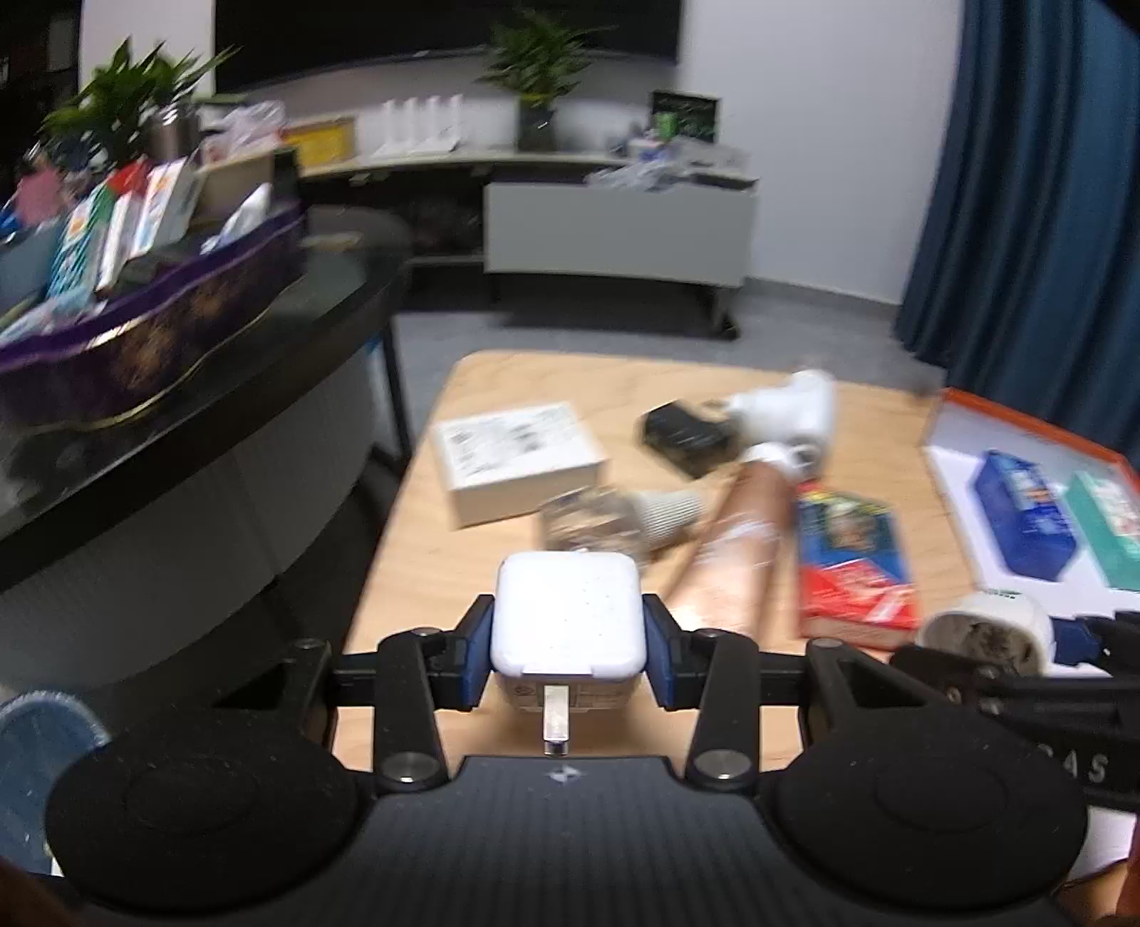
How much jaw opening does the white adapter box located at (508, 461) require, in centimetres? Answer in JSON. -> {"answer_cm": 8.1}
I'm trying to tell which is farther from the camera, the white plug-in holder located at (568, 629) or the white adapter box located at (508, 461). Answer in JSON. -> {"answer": "white adapter box"}
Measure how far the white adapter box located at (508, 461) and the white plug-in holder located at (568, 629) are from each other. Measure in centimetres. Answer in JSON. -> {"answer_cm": 13.9}
